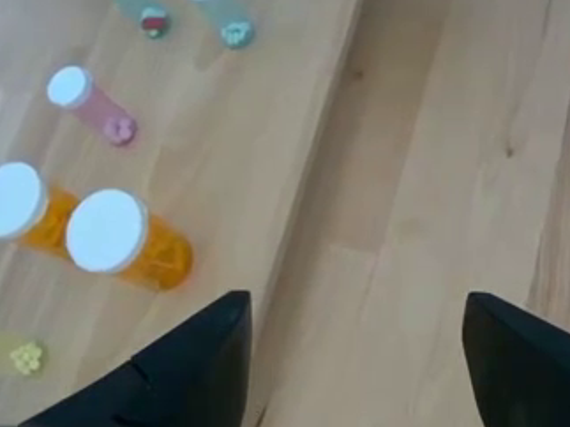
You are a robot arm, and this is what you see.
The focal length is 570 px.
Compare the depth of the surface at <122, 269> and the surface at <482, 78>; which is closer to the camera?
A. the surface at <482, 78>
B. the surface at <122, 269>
B.
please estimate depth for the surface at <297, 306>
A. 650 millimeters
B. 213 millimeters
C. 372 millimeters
C.
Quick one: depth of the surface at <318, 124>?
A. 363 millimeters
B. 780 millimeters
A.
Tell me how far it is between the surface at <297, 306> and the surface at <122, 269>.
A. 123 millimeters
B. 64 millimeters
A.
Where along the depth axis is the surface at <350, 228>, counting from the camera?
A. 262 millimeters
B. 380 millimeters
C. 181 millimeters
B.
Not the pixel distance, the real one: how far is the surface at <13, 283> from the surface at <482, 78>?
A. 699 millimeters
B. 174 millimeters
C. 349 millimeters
C.
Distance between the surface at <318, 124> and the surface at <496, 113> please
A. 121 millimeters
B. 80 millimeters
A.
